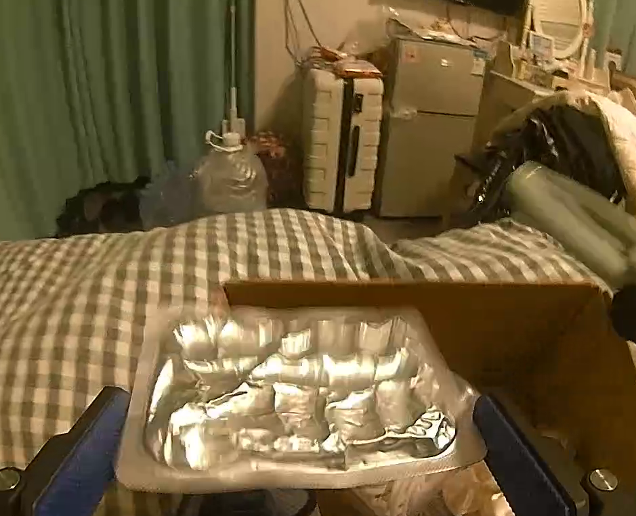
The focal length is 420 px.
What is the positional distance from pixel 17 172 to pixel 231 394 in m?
1.594

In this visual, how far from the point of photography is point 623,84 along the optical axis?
1.690 metres

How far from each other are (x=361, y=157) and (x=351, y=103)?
0.761 ft

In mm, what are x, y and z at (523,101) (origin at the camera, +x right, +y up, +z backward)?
(881, 675, -1547)

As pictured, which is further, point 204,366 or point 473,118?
point 473,118

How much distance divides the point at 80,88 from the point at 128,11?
0.425m

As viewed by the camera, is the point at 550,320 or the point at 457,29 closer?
the point at 550,320

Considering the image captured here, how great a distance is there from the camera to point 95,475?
0.252 ft

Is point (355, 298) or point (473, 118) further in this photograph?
point (473, 118)

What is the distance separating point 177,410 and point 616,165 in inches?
45.54

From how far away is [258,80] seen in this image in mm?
1812

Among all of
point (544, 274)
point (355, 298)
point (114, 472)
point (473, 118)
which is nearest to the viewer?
point (114, 472)

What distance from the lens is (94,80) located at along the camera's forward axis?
1.656 m

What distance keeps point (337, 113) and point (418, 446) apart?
151.7cm

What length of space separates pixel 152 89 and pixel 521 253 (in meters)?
1.901

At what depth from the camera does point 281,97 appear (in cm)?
186.5

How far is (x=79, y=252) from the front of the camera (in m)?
0.402

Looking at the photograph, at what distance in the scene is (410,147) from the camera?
164.8cm

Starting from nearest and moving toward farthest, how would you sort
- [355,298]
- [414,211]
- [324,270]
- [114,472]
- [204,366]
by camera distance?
[114,472] → [204,366] → [355,298] → [324,270] → [414,211]

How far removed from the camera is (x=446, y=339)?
228 mm

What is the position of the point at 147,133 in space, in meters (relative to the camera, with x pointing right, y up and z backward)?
(-0.826, 0.617, -1.863)

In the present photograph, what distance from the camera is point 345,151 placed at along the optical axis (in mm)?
1598

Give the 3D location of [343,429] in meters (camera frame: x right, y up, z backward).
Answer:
(0.007, -0.045, -0.105)
